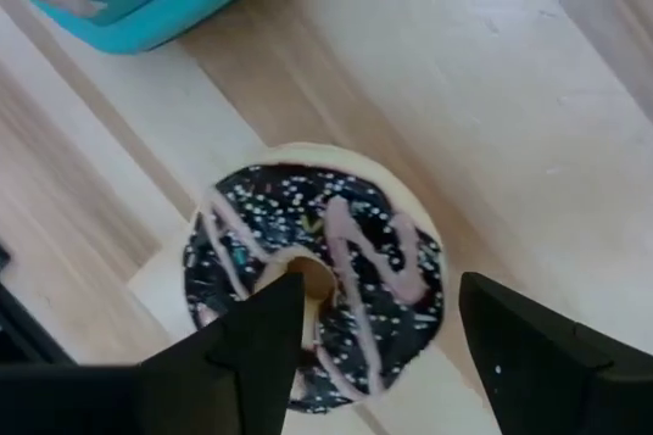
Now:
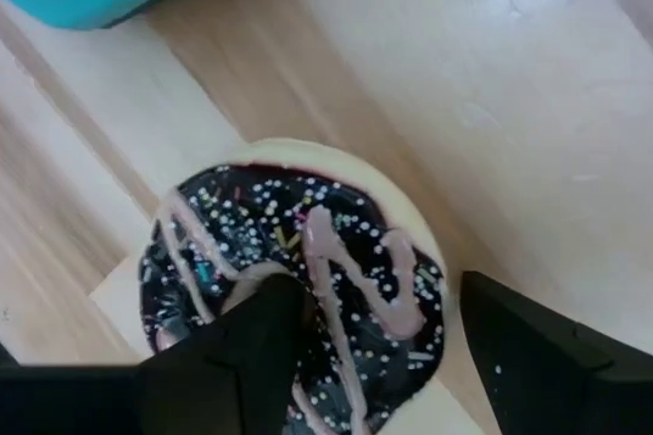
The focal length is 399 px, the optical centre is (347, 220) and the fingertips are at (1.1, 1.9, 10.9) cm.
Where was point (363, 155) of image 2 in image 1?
[369, 154]
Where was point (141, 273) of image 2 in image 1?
[185, 259]
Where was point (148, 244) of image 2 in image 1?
[190, 234]
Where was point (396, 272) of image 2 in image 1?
[402, 247]
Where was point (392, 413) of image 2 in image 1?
[403, 368]
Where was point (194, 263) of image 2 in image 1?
[231, 249]
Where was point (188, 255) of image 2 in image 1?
[226, 241]
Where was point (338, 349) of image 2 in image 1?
[355, 315]
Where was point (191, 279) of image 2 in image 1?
[229, 262]
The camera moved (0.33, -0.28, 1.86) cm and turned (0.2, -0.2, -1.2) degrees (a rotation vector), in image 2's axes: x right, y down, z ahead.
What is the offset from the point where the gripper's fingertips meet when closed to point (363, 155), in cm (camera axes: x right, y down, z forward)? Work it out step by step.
Match in image 1: (369, 154)
Lens distortion: small
Corrected for the turn = (369, 154) rotated by (-0.2, 0.2, 1.2) degrees = (372, 156)
Shift in x = 372 − 363 = 9 px, too small to triangulate
Depth by eye ≈ 10.7 cm
Right of the camera = (x − centre x) × depth / focal length = (363 − 347) × 10.7 / 399 = 0.4 cm
Down from the camera = (y − centre y) × depth / focal length = (155 − 220) × 10.7 / 399 = -1.7 cm
From the fingertips = (right, down, depth) − fingertips = (0.4, -1.7, 10.7) − (1.1, 1.9, 10.9) = (-0.7, -3.6, -0.2) cm
If I closed now, would that point be between the fingertips? no
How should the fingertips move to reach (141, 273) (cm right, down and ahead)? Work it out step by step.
Match in image 1: (185, 259)
Lens distortion: small
Corrected for the turn = (185, 259) rotated by (-0.2, 0.2, 1.2) degrees = (186, 257)
Shift in x = 186 − 141 = 45 px
Pixels from centre = 186 − 347 = -161 px
Depth = (focal length × move right − pixels from centre × move ahead) / shift = (399 × 0.33 − (-161) × 1.86) / 45 = (131.67 − (-299.46)) / 45 = 431.13 / 45 = 9.6 cm
Right of the camera = (x − centre x) × depth / focal length = (141 − 347) × 9.6 / 399 = -5.0 cm
Down from the camera = (y − centre y) × depth / focal length = (273 − 220) × 9.6 / 399 = 1.3 cm
From the fingertips = (right, down, depth) − fingertips = (-5.0, 1.3, 9.6) − (1.1, 1.9, 10.9) = (-6.1, -0.6, -1.3) cm
If I closed now, would that point be between the fingertips? no
